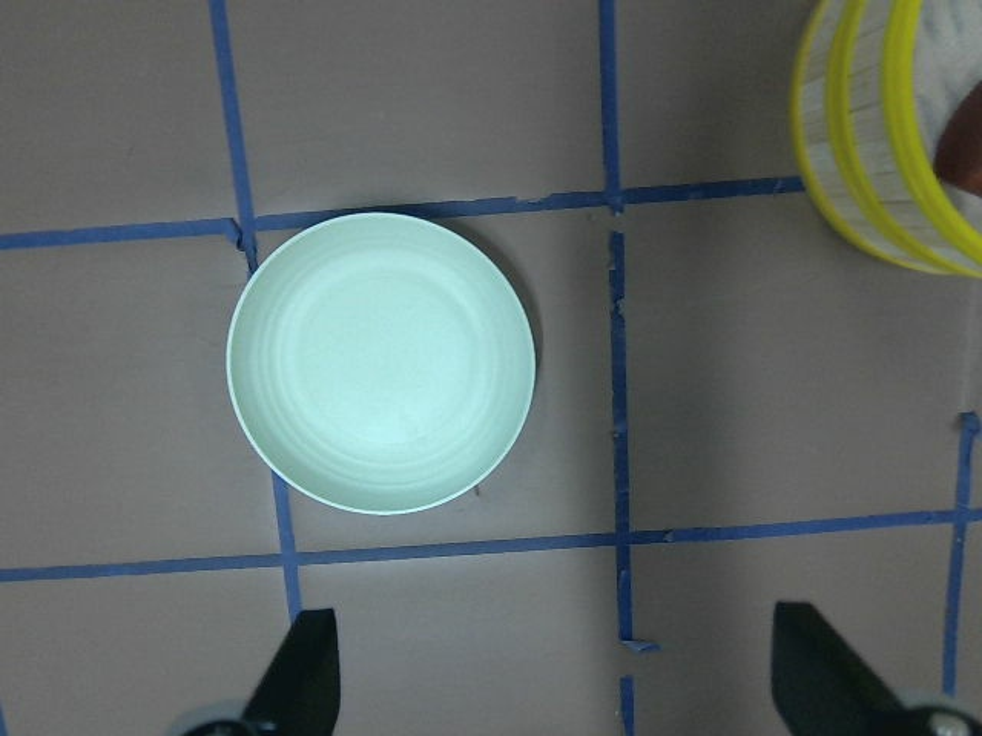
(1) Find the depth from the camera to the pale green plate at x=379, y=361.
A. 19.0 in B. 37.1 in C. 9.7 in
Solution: A
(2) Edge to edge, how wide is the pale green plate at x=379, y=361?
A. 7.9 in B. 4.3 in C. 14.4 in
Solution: A
